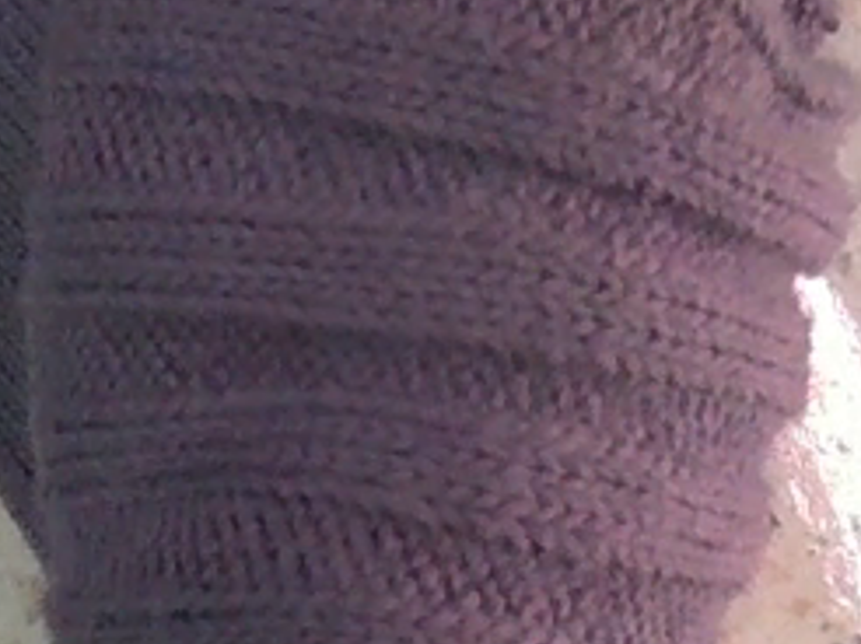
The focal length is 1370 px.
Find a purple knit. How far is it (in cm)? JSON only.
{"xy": [439, 183], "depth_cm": 6.9}
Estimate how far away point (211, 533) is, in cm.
7.1
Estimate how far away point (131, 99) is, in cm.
7.2
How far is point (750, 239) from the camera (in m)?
0.073
